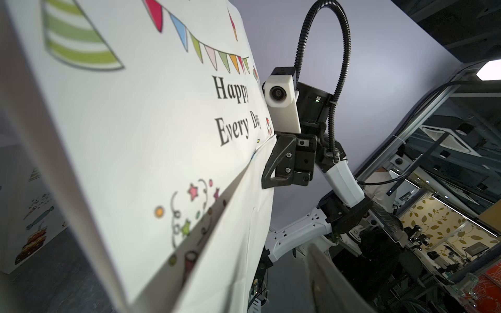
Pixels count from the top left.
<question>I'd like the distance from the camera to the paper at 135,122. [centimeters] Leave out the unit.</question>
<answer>4.9</answer>
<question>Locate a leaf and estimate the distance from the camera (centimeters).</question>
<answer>not in frame</answer>
